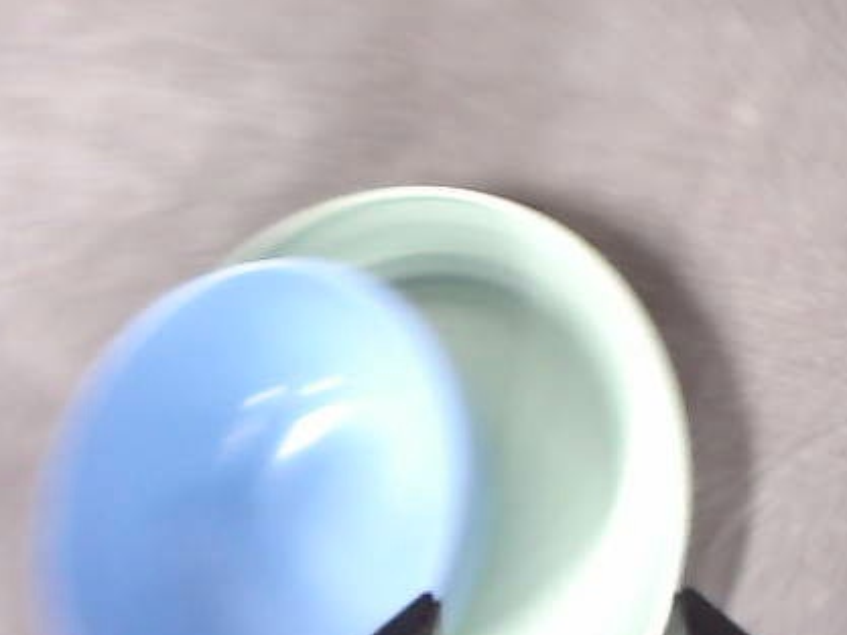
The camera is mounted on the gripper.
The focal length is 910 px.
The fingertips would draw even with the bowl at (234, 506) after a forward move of 6.2 in.
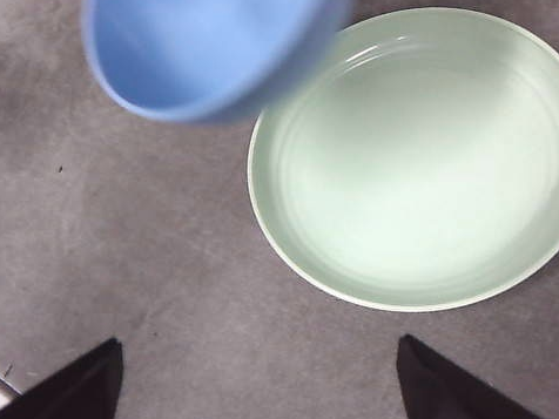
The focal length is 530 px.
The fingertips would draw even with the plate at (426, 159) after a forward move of 8.7 in.
